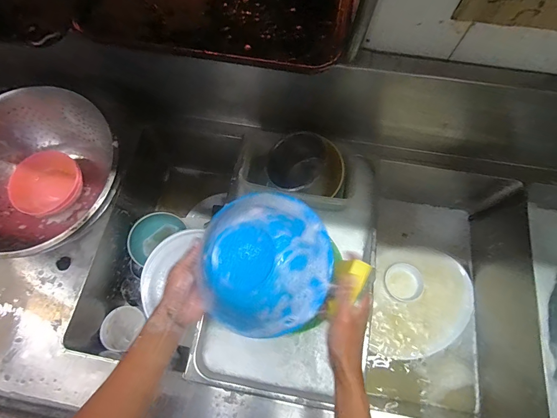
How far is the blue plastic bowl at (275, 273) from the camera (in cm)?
46.6
